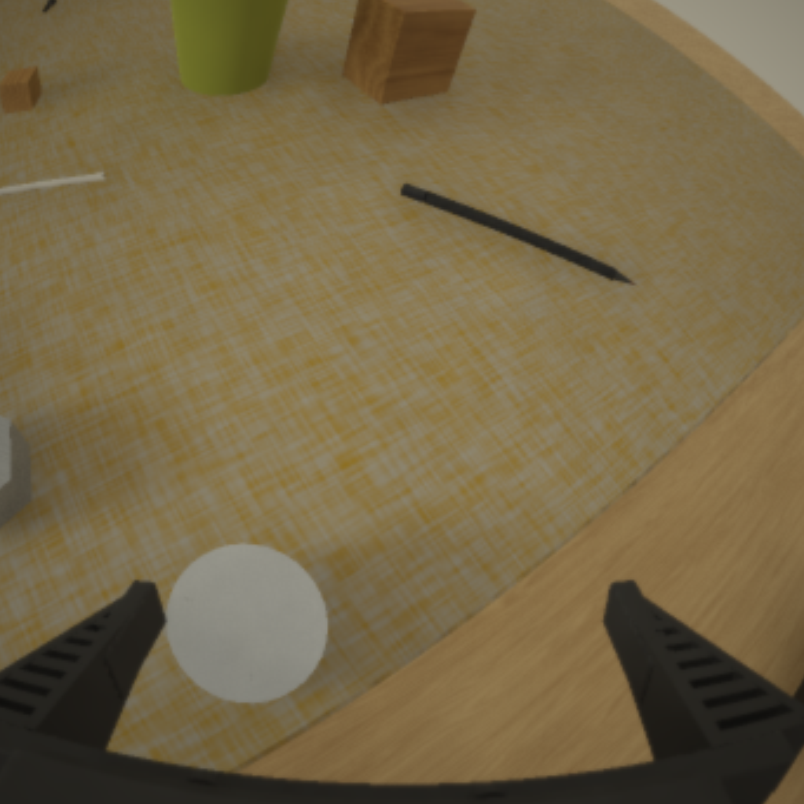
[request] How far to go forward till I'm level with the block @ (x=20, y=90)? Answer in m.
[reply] 0.201 m
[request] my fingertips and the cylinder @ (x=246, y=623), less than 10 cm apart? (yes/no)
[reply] yes
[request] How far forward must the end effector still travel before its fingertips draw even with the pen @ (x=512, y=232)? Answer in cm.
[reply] 20.7 cm
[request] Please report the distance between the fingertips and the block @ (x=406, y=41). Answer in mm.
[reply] 322 mm
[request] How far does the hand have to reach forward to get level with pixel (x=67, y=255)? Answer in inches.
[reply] 5.3 in
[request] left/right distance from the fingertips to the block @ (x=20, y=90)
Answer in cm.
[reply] 23.8 cm left
